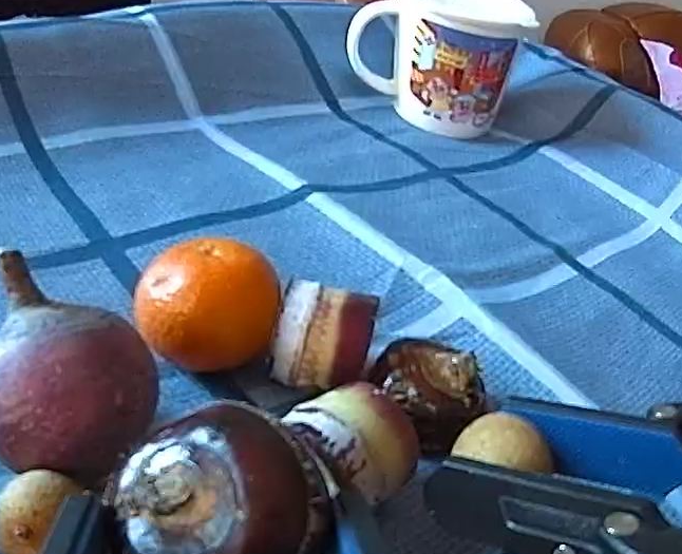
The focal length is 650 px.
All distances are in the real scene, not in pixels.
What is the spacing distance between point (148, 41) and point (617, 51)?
231.4cm

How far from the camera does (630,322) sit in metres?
0.29

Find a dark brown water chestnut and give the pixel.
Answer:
(223, 522)

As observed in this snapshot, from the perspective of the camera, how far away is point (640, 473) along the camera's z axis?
0.15 meters

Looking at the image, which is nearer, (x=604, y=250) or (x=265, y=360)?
(x=265, y=360)

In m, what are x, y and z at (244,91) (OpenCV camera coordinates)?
(-0.059, -0.121, 0.405)

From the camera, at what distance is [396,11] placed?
0.41 meters

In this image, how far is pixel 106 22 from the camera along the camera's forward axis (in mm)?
372

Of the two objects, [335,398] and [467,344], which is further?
[467,344]

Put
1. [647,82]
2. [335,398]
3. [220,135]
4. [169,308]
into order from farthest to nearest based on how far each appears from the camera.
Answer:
1. [647,82]
2. [220,135]
3. [169,308]
4. [335,398]

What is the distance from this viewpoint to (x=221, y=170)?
32.8 cm

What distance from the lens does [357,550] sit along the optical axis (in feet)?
0.32

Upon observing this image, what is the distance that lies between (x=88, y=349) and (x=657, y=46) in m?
2.58

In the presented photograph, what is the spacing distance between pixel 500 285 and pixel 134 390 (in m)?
0.18

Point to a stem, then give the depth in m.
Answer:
(18, 281), 0.151 m

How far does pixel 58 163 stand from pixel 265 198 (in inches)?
4.33

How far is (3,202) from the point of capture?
0.27 m

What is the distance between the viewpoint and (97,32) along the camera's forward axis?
36.4 cm

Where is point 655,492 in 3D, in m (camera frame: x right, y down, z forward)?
(0.083, 0.051, 0.145)
